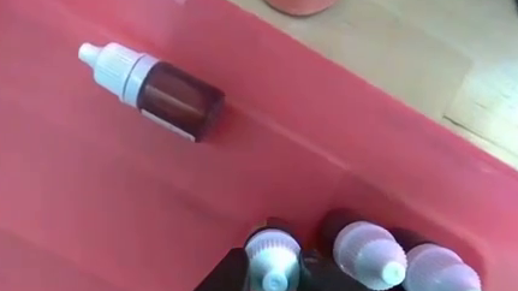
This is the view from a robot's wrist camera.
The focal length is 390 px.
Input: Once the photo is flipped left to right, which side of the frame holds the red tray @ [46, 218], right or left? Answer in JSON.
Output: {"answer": "right"}
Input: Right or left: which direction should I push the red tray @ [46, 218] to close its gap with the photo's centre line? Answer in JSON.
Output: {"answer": "right"}
